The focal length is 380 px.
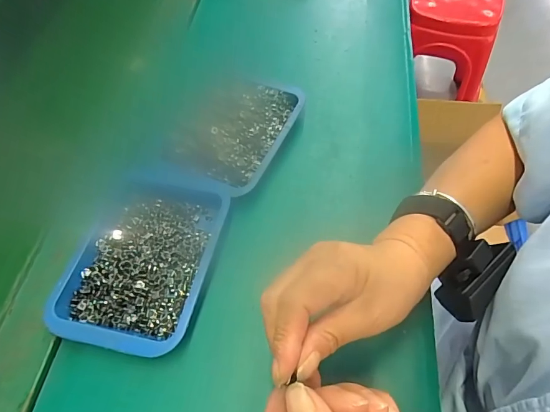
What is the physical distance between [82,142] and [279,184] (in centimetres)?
65.7

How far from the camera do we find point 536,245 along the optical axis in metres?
0.243

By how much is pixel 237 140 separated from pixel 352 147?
0.126 metres

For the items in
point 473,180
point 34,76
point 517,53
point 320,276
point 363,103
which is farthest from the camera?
point 517,53

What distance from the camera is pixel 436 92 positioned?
61.20 inches

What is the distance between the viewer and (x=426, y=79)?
1516 millimetres

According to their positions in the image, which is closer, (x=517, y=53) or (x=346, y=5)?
(x=346, y=5)

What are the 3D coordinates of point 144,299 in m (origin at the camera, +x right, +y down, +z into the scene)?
(-0.108, 0.078, 0.323)

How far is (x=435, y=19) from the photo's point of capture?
1.073m

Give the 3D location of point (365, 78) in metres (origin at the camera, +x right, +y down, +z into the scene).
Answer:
(0.116, -0.163, 0.473)

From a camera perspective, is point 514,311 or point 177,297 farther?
point 177,297

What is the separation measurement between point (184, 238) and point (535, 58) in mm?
1861

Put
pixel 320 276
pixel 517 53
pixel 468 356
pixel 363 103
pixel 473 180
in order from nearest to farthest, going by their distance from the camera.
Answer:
1. pixel 320 276
2. pixel 473 180
3. pixel 468 356
4. pixel 363 103
5. pixel 517 53

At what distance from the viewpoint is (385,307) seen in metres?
0.220

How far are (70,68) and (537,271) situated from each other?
0.863 metres

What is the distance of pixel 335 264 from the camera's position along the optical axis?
0.210 metres

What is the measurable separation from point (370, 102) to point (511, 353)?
31.1cm

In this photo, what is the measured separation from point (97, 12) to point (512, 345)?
815mm

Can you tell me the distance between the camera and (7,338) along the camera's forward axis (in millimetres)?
318

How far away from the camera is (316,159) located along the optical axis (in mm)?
395

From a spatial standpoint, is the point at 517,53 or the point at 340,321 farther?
the point at 517,53

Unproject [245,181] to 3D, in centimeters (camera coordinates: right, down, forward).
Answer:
(-2.8, -2.4, 36.6)

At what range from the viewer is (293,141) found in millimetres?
399
